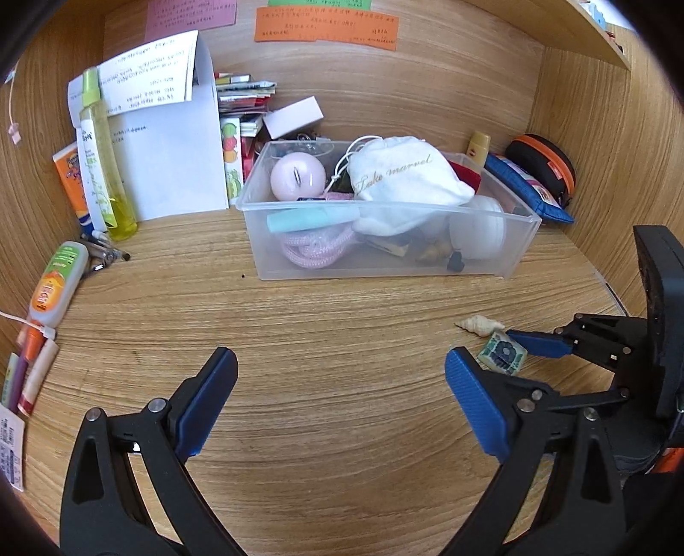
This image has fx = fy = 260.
> Depth of the white pouch located at (401, 179) from the viewer? [centimeters]
The white pouch located at (401, 179) sits about 19.9 cm away.
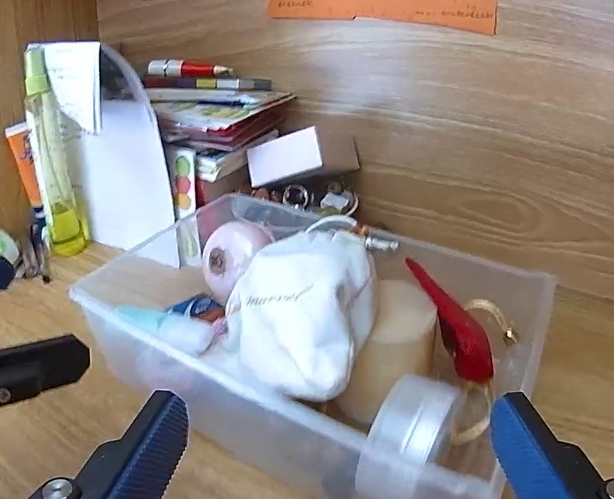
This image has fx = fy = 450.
> Depth of the cream cylinder located at (401, 337) from the viewer? [centimeters]
The cream cylinder located at (401, 337) sits about 21.9 cm away.
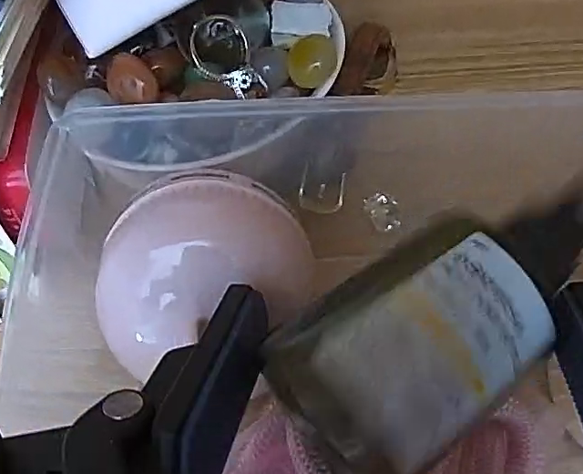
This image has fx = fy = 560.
> Depth of the pink round case located at (195, 254) from the viewer? [centimeters]
The pink round case located at (195, 254) sits about 12.9 cm away.
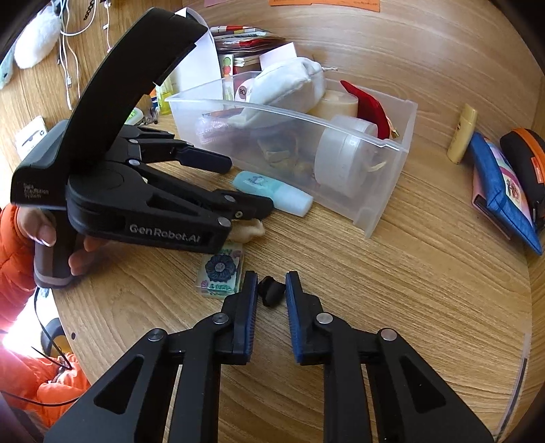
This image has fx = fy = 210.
> Depth of the white pouch located at (286, 86) from the viewer? [centimeters]
The white pouch located at (286, 86) sits about 13.7 cm away.
